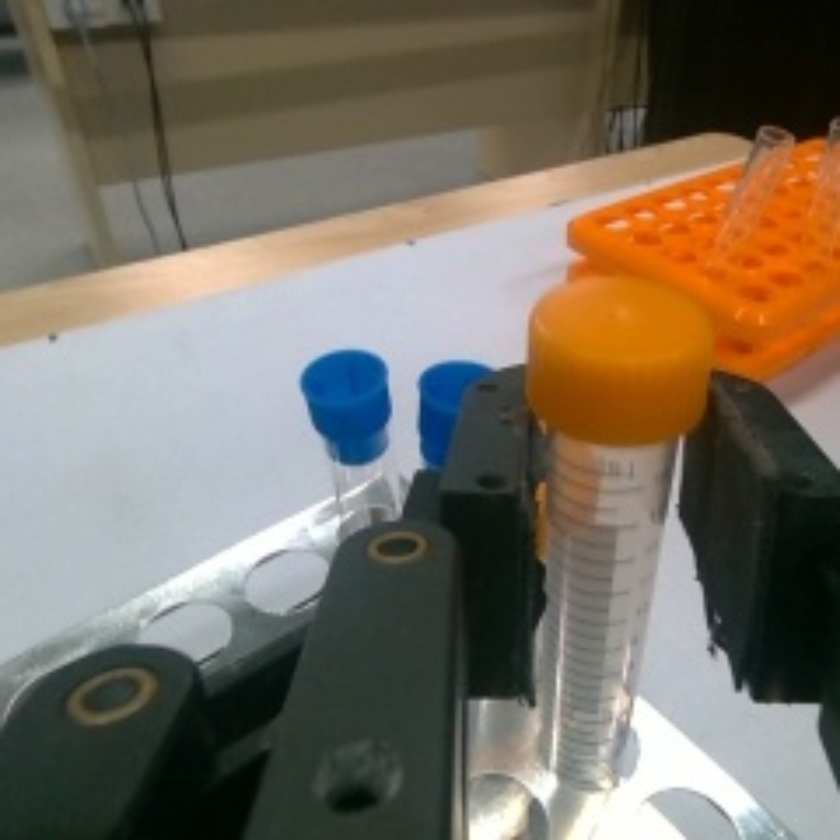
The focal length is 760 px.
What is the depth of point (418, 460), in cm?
30.9
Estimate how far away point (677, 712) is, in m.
0.227
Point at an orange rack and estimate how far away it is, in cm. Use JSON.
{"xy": [792, 288], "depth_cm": 34.2}
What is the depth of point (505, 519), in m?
0.080
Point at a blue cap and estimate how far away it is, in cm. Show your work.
Location: (344, 379)
Opposite edges: (346, 351), (346, 463)
Size in pixels = 463 - 351 = 112 px
True size: about 2.1 cm
Distance = focal length * true size / size in pixels = 760 * 2.1 / 112 = 14.2 cm
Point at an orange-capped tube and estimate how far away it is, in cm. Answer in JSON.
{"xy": [642, 362], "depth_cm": 8.7}
